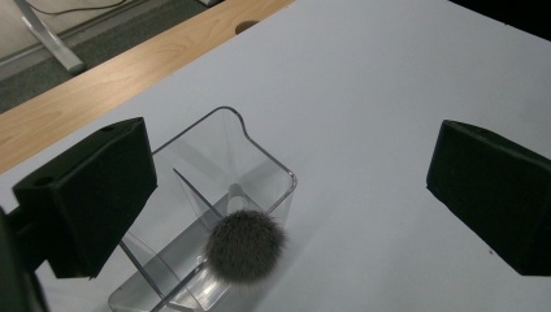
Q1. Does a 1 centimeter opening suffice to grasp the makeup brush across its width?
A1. No.

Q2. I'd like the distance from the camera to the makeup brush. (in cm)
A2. 9.3 centimeters.

